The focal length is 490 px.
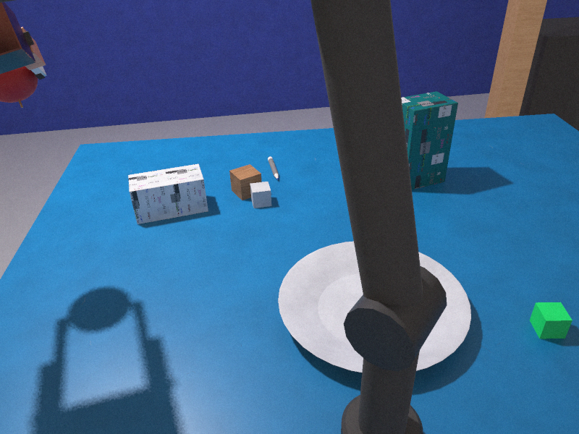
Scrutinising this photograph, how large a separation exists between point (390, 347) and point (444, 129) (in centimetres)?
61.6

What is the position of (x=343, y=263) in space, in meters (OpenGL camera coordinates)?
(0.084, -0.072, -0.767)

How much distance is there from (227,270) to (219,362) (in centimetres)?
18.2

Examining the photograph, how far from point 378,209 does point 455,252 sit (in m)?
0.49

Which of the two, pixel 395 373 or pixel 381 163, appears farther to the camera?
pixel 395 373

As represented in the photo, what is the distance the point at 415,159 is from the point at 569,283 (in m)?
0.34

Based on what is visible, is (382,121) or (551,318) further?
(551,318)

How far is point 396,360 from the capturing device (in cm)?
40.0

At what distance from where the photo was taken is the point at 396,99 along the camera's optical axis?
0.33 m

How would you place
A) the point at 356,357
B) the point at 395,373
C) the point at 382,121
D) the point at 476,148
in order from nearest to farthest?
1. the point at 382,121
2. the point at 395,373
3. the point at 356,357
4. the point at 476,148

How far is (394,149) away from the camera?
13.26 inches

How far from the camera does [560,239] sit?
82.1 centimetres

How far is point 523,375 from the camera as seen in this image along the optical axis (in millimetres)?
598

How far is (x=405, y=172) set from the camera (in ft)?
1.15

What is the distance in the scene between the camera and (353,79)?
313 millimetres

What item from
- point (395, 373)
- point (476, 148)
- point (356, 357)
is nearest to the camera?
point (395, 373)

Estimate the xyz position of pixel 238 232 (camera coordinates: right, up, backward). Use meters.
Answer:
(-0.089, -0.027, -0.862)

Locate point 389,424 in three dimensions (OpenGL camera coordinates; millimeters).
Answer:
(95, -198, -473)

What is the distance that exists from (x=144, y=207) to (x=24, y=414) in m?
0.39

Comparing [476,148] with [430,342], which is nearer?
[430,342]

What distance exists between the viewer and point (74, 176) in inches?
41.31

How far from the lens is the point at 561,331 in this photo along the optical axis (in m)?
0.64

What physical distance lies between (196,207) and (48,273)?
267 millimetres
